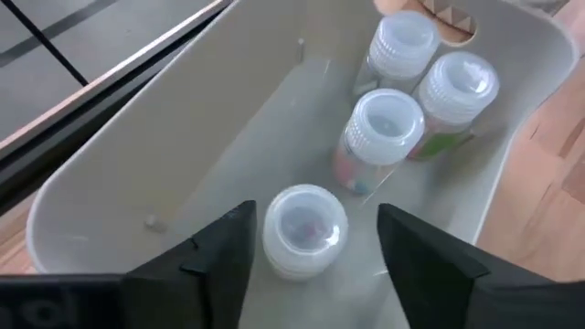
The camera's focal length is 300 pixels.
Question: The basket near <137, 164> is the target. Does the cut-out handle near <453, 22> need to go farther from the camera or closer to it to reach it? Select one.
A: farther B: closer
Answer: B

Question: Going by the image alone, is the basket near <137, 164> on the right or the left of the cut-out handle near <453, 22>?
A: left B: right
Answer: A

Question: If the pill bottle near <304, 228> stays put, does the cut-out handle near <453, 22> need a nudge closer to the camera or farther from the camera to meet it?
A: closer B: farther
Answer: A

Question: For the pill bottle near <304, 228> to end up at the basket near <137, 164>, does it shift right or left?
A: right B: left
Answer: B

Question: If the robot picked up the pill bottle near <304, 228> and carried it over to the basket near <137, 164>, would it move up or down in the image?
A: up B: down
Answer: A

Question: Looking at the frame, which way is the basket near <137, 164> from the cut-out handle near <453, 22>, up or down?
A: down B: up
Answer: A

